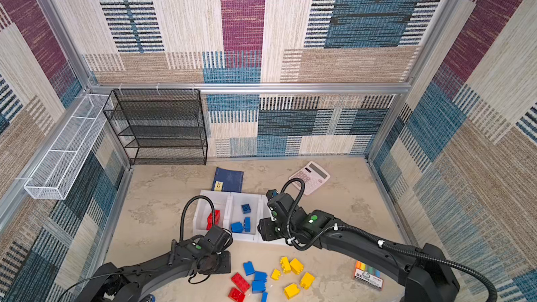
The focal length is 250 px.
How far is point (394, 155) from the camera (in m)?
1.089
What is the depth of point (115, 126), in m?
1.104
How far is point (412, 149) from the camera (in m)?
0.975
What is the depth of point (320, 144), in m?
1.222
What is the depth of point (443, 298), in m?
0.449
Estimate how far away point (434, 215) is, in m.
0.874
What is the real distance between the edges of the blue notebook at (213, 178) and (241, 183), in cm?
12.7
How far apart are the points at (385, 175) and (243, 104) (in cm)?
71.8
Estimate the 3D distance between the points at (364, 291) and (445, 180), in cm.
44.5
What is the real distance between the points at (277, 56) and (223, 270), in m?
0.743
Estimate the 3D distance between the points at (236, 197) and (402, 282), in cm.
63.5
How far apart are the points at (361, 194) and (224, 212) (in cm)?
60.7
